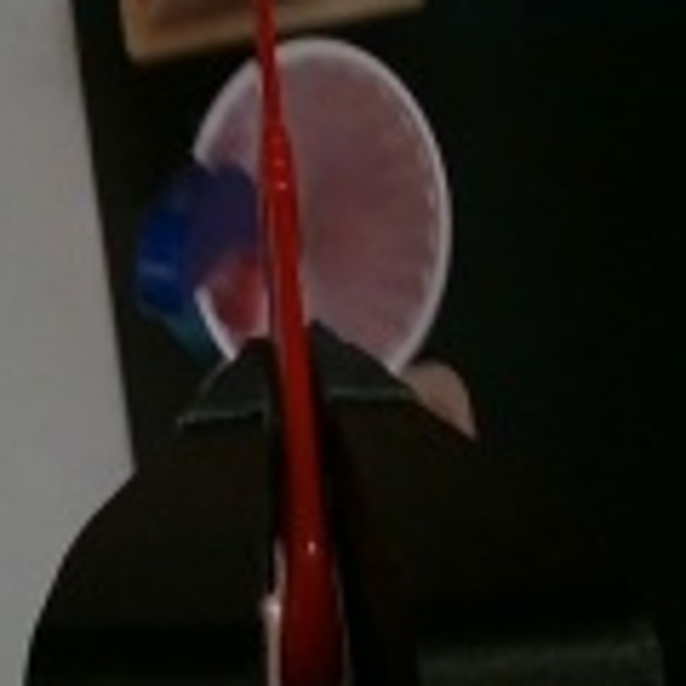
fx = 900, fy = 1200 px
front-most of the spot at pixel [614, 14], the spot at pixel [25, 391]:
the spot at pixel [25, 391]
camera range to the spot at pixel [385, 397]:
114 millimetres
estimated 3D distance, the spot at pixel [128, 563] to the spot at pixel [385, 397]:
42 millimetres
the spot at pixel [357, 374] vs the spot at pixel [128, 563] depth delta:
37 millimetres
depth of the spot at pixel [380, 197]:
379 millimetres
